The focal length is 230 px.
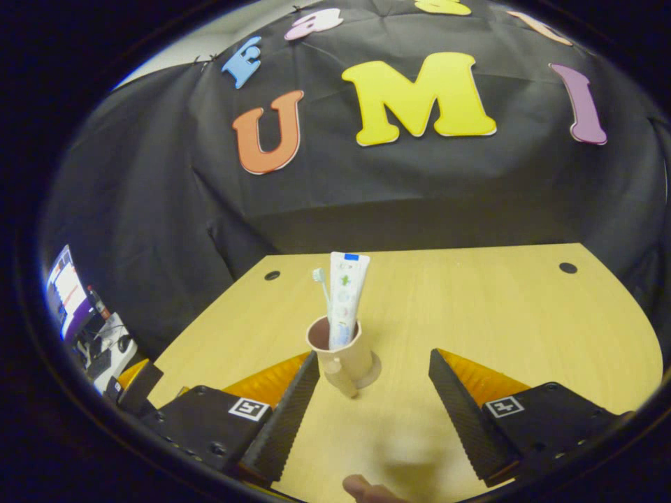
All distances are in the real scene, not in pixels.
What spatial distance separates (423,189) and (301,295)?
418 millimetres

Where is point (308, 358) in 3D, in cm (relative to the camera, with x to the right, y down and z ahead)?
(-2.0, 7.8, 13.0)

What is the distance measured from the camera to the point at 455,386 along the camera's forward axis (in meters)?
0.08

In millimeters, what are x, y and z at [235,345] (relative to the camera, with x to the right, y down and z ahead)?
(-238, 236, 433)

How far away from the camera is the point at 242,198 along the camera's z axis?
24.97 inches

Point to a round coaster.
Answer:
[373, 370]

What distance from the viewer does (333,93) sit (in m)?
0.37

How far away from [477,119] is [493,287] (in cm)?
42.9

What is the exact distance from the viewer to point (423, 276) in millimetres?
504

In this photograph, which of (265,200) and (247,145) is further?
(265,200)

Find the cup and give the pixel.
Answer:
[343, 358]

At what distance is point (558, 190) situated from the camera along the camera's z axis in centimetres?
30.8

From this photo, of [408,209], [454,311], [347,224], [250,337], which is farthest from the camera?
[347,224]

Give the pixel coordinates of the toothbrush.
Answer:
(319,276)

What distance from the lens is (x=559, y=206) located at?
1.076 feet

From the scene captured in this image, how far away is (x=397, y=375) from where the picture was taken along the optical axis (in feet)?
0.94

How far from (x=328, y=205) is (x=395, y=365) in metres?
0.45

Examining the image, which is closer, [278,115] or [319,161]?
[278,115]

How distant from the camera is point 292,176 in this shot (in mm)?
551

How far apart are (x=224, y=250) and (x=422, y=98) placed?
80.5 cm
